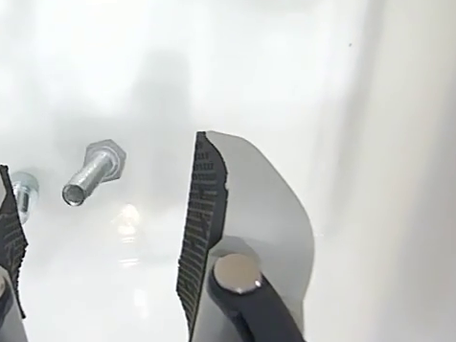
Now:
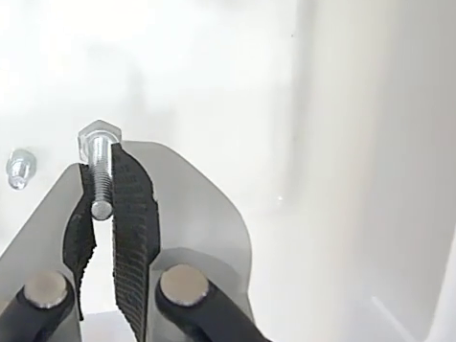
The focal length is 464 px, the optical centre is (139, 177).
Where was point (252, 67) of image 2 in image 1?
[299, 80]
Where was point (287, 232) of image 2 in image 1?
[320, 262]
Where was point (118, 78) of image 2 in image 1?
[139, 89]
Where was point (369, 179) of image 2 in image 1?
[417, 208]
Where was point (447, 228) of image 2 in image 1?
out of view
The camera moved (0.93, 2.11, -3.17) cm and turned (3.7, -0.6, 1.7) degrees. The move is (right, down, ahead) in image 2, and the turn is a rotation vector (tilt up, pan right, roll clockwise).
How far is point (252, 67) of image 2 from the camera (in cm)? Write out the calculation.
In image 1: (299, 80)
Lens distortion: small
With the camera's turn undone = (299, 80) rotated by (-3.7, 0.6, -1.7) degrees = (300, 106)
Parallax in x = 300 - 252 = 48 px
Pixels from centre = 300 - 139 = 161 px
Depth = (focal length × move right - pixels from centre × move ahead) / parallax = (464 × 0.93 - 161 × (-3.17)) / 48 = (431.52 - (-510.37)) / 48 = 941.89 / 48 = 19.6 cm
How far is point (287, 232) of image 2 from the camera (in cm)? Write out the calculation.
In image 1: (320, 262)
Lens distortion: too large to triangulate
Estimated depth ≈ 23.3 cm
